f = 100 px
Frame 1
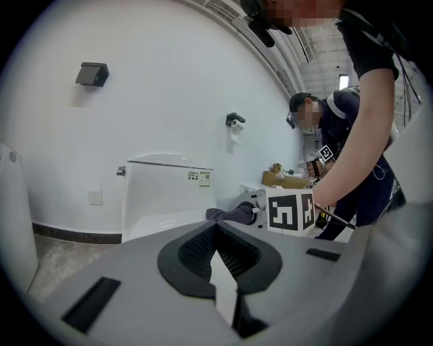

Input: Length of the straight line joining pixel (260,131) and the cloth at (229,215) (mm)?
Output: 1260
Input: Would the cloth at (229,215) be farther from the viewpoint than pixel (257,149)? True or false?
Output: False
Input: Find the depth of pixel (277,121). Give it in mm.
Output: 1474
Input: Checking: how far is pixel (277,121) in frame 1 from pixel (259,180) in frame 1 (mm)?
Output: 1078
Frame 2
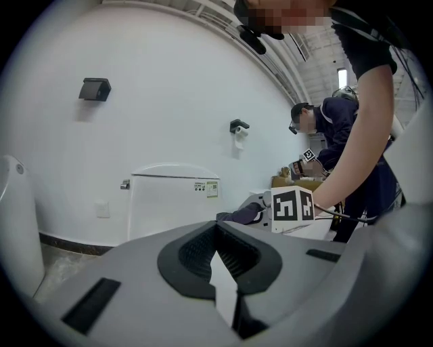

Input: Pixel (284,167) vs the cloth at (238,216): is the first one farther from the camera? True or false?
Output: True
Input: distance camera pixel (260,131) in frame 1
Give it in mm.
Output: 1193
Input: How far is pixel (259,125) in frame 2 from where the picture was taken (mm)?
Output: 1096
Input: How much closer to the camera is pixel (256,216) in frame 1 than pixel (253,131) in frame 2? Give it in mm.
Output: 841
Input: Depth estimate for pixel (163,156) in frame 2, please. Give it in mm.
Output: 596
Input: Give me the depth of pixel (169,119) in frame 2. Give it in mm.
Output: 601
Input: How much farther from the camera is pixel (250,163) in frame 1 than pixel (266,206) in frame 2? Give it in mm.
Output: 922
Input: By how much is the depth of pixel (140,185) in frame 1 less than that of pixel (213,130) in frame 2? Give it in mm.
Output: 491
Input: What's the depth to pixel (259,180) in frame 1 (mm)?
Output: 1300
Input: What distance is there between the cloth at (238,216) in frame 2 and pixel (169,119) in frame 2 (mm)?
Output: 691
